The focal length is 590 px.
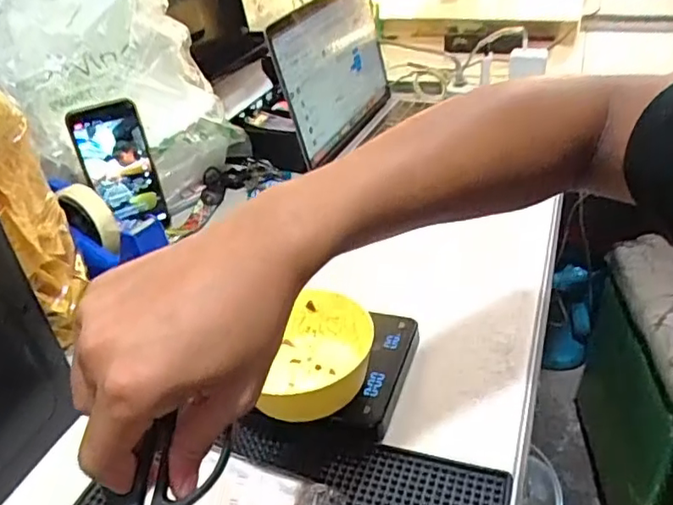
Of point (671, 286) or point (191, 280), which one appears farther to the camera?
point (671, 286)

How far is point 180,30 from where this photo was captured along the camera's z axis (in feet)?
2.57

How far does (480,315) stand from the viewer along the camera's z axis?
0.55 m

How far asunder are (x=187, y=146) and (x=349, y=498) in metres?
0.51

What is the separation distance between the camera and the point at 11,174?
1.584 ft

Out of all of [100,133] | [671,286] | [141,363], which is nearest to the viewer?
[141,363]

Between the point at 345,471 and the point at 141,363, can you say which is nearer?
the point at 141,363

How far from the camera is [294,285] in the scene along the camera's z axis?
0.26 metres

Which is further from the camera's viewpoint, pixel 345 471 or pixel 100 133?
pixel 100 133

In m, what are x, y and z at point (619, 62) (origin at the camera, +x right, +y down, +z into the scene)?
(0.503, -0.339, 1.048)

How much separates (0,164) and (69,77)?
11.29 inches

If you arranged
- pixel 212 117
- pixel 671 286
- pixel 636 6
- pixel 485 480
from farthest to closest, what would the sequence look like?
pixel 636 6, pixel 671 286, pixel 212 117, pixel 485 480

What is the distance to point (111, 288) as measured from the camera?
9.88 inches

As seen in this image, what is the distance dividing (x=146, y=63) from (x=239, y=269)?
1.942 feet

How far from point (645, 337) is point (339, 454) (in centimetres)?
65.1

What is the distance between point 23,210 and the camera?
493 millimetres

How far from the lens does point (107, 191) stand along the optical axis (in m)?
0.70

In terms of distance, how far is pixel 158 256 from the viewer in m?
0.26

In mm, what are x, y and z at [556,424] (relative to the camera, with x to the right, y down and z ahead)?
(482, 378, 1290)

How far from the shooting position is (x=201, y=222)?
2.480 ft

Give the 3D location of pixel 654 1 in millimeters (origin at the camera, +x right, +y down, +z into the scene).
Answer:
(649, -513, 1201)

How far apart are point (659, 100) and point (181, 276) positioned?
0.887 ft

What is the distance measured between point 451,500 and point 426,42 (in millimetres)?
868
